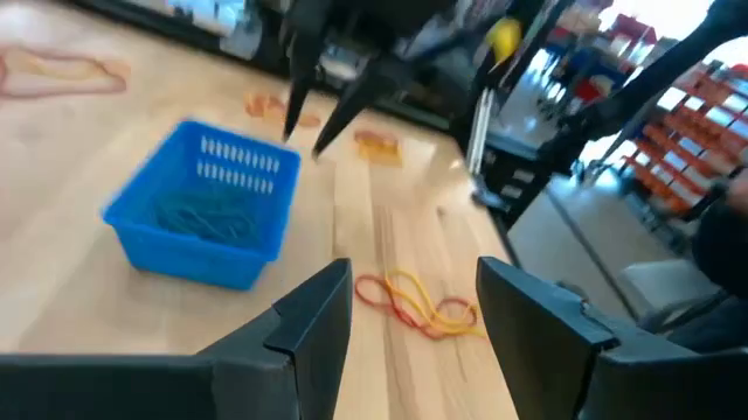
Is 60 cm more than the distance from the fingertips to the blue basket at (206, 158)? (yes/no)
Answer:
yes
